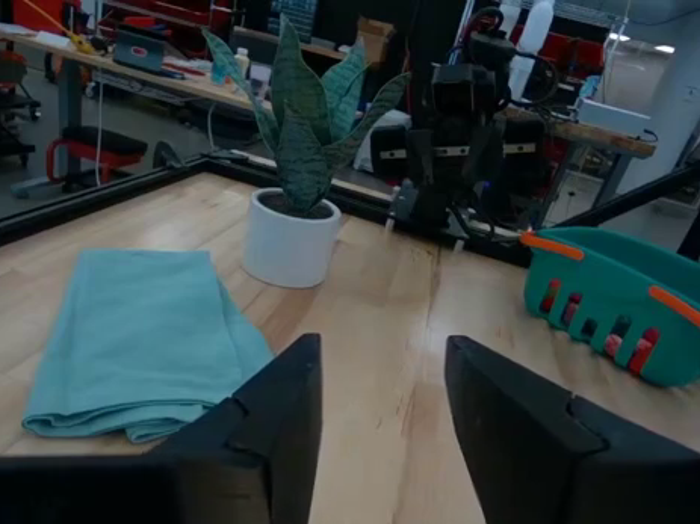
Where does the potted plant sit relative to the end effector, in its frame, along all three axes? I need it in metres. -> left by 0.036, then up by 0.026, then forward by 0.346
